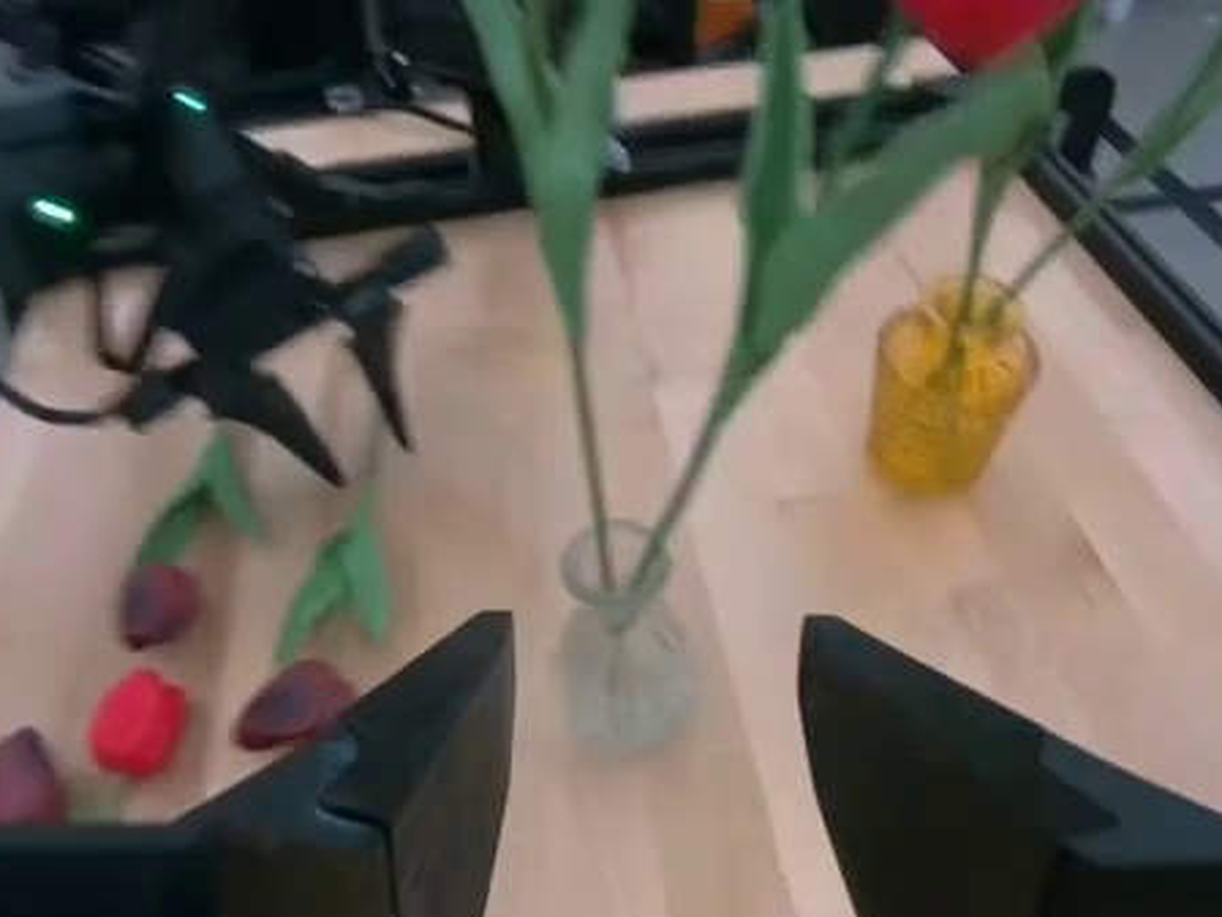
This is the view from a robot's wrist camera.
- would the red tulip at column 145, row 706 be more than 8 centimeters across
Return a boolean.
- False
- I'd like the distance from the camera to the maroon tulip at column 295, row 708. [cm]
- Roughly 36.4 centimeters.
- Guess how far the red tulip at column 145, row 706 is from the lens. [cm]
- Roughly 37.3 centimeters.
